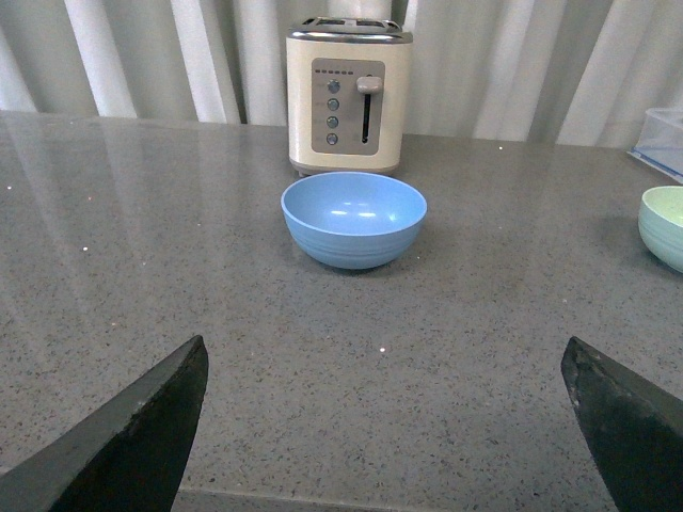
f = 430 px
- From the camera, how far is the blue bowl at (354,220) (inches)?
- 18.1 inches
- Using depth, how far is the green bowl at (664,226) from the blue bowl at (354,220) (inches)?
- 11.5 inches
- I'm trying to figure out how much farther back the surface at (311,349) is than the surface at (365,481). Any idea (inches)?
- 3.2 inches
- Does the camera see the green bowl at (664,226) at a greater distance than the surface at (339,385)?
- yes
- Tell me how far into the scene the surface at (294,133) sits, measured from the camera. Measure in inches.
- 21.5 inches
